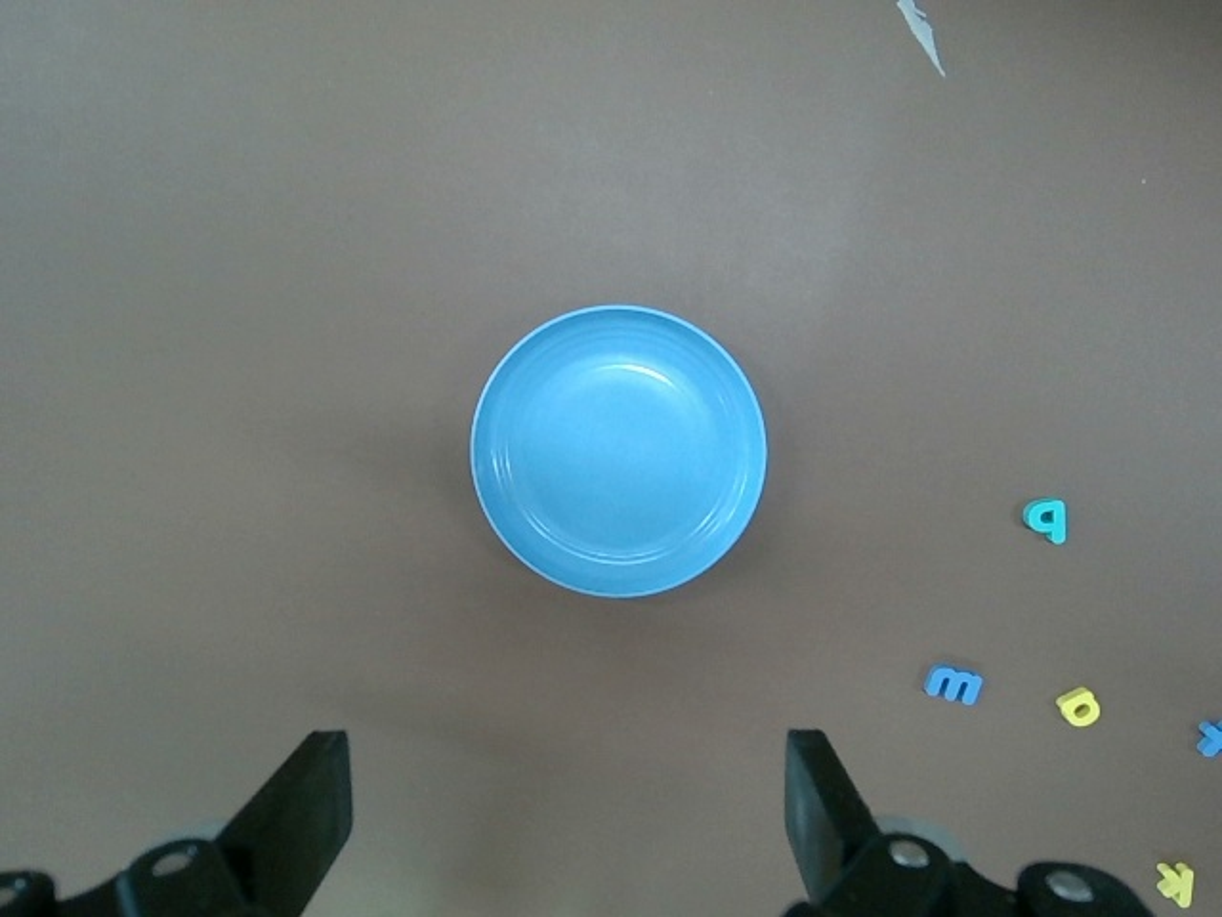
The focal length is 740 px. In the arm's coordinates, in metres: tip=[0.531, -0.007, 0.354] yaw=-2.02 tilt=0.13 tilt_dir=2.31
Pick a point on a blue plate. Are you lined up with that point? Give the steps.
Blue plate: pixel (619, 451)
Where the gripper would land: (627, 448)
Offset right in the image ≈ -0.006 m
Offset up in the image ≈ -0.002 m
Image right, in the arm's axes = (cos(yaw), sin(yaw)) = (cos(-2.02), sin(-2.02)) = (-0.434, -0.901)
Image up, in the arm's axes = (-sin(yaw), cos(yaw)) = (0.901, -0.434)
Move = offset right × image right + offset up × image up = -0.006 × (-0.434, -0.901) + (-0.002) × (0.901, -0.434) = (0.001, 0.006) m
New position = tip + move = (0.531, -0.007) + (0.001, 0.006) = (0.532, -0.001) m
Length of the move = √(0.001² + 0.006²) = 0.006 m
Lined up (within 0.02 m)? 0.006 < 0.02, so yes
